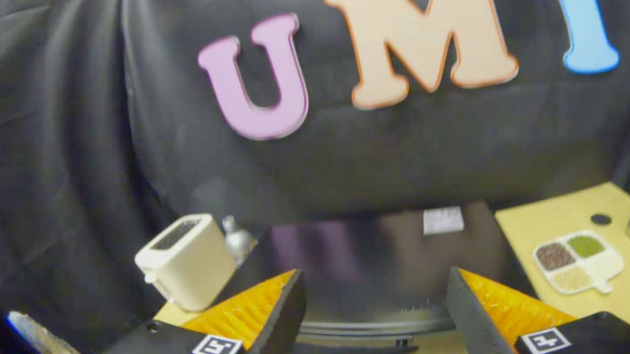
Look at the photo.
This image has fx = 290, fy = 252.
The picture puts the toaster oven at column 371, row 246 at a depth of 33 centimetres.
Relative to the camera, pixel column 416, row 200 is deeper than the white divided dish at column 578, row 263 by 33 centimetres.
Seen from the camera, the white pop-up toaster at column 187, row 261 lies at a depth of 52 centimetres.
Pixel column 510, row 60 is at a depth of 45 centimetres.
